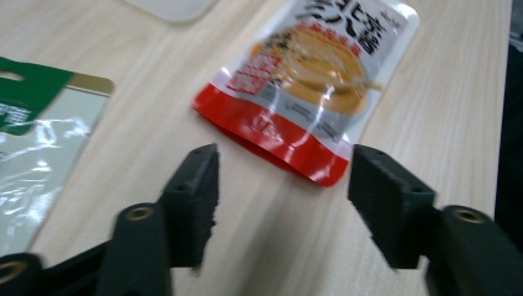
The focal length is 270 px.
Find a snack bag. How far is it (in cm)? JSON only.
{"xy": [289, 101], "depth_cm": 14.4}
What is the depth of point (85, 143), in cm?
14.9
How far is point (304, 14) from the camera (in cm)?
17.6
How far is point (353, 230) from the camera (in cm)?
13.7
